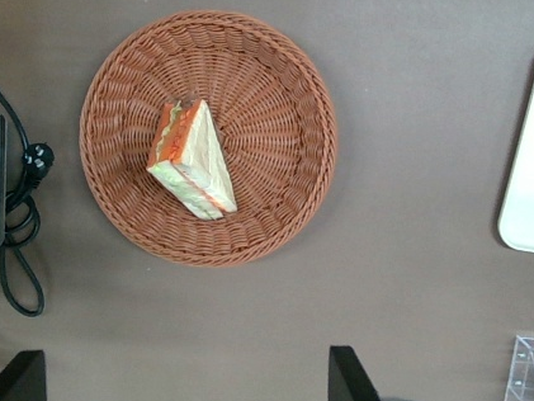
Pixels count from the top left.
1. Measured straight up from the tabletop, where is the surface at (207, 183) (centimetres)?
9.0
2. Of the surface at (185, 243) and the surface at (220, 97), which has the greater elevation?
surface at (185, 243)
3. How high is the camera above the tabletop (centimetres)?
60.8
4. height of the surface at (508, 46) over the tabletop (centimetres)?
0.0
